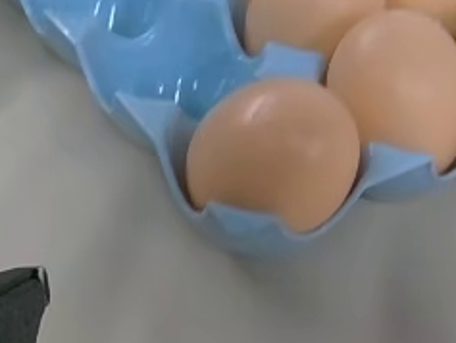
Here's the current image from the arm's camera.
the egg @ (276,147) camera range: 16.9 centimetres
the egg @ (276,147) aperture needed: 3.9 centimetres
